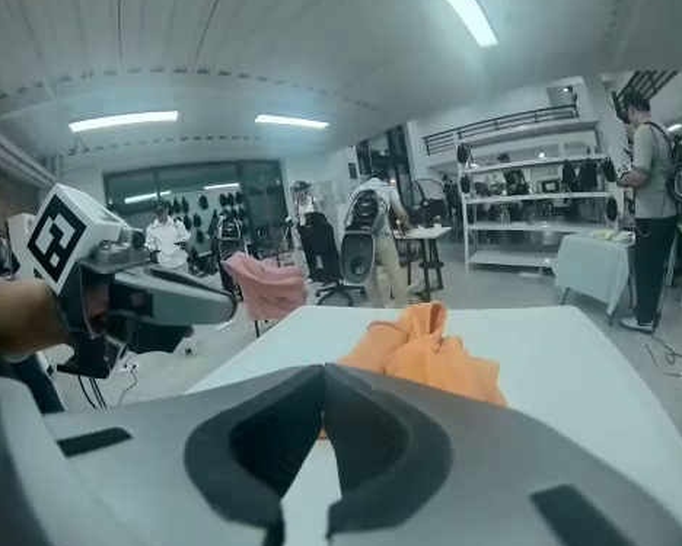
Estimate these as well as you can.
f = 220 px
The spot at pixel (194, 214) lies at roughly 3.49 m from the camera.
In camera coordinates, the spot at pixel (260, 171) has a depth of 4.18 m.
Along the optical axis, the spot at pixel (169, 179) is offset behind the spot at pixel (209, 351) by 1.29 m.
